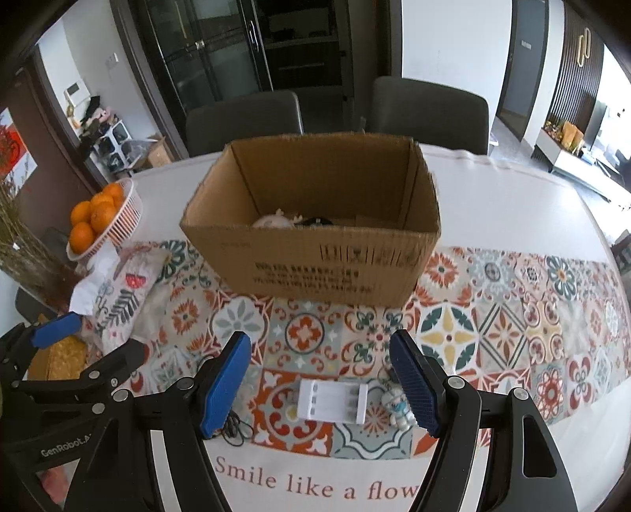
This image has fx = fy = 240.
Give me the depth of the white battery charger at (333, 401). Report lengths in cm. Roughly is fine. 24 cm
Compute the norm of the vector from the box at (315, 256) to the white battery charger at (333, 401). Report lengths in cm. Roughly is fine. 16 cm
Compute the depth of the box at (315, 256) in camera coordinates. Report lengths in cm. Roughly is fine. 21 cm
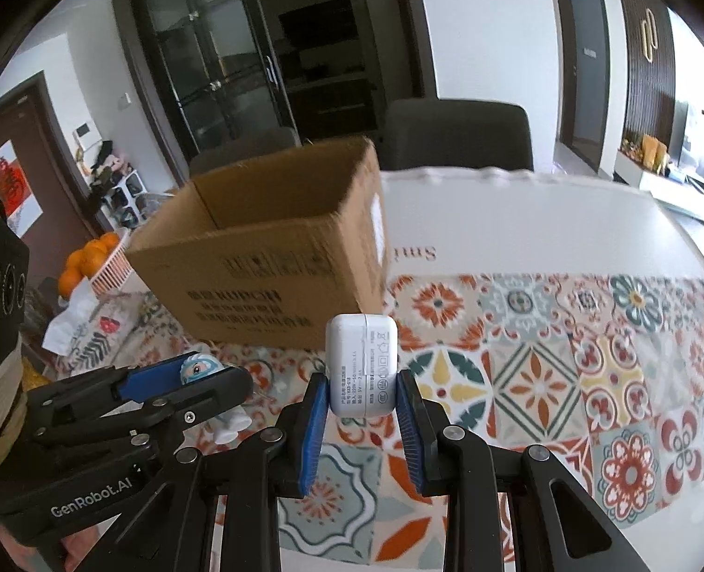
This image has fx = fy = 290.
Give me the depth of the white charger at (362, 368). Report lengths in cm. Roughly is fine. 11 cm
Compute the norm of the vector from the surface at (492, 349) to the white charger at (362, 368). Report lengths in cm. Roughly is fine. 18 cm
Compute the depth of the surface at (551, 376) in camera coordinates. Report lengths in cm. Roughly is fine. 20 cm
